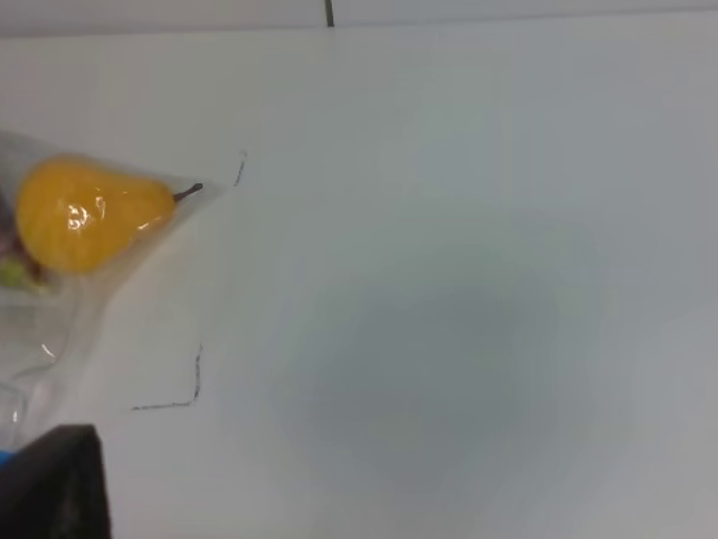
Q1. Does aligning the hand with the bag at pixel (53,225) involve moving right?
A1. no

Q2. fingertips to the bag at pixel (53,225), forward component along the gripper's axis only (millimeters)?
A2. 380 mm

